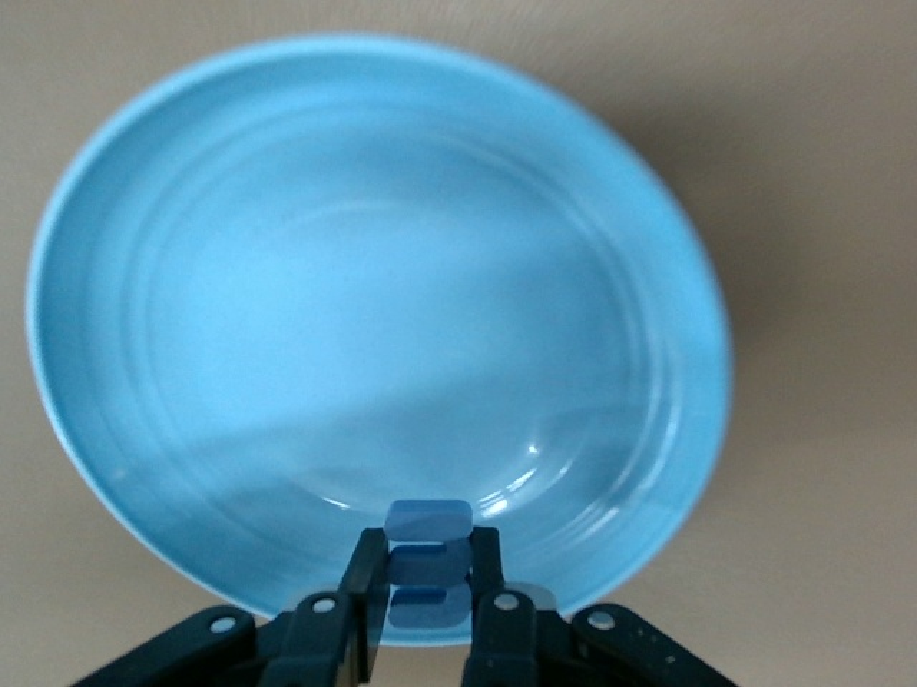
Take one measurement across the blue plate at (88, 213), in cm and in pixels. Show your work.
Real size ≈ 18.6 cm
Edge pixels: (27, 329), (725, 322)
Apparent size = sqrt((725 - 27)^2 + (329 - 322)^2) = 698 px
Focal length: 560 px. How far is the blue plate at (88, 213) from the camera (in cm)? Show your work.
Depth = focal length * real size / apparent size = 560 * 18.6 / 698 = 14.9 cm
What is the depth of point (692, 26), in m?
0.135
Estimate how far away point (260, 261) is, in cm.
15.9
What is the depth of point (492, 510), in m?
0.194
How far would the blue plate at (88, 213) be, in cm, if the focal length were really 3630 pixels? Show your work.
Depth = focal length * real size / apparent size = 3630 * 18.6 / 698 = 96.7 cm
